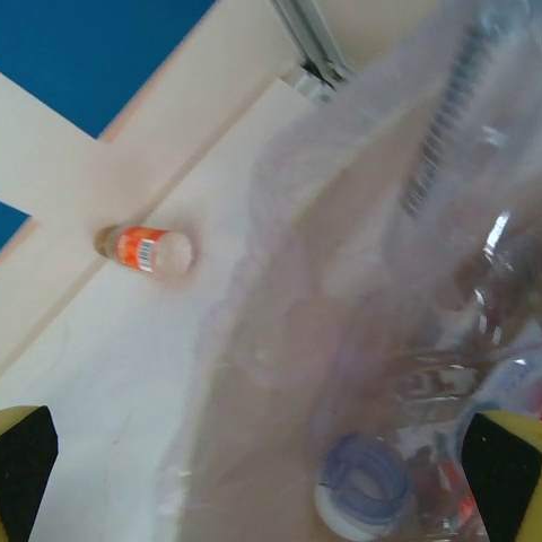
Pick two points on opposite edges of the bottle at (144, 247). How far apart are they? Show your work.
True size ≈ 5.1 cm
Edges: (141, 271), (147, 228)
Size in the image = sqrt((147 - 141)^2 + (271 - 228)^2) = 43 px
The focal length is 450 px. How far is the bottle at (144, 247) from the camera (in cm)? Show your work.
Distance from the camera = focal length * true size / size in the image = 450 * 5.1 / 43 = 53.4 cm
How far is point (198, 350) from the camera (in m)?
0.504
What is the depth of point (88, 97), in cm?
48.0
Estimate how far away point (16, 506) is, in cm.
8.1
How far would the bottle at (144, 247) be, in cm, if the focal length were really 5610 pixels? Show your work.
Distance from the camera = focal length * true size / size in the image = 5610 * 5.1 / 43 = 665.4 cm
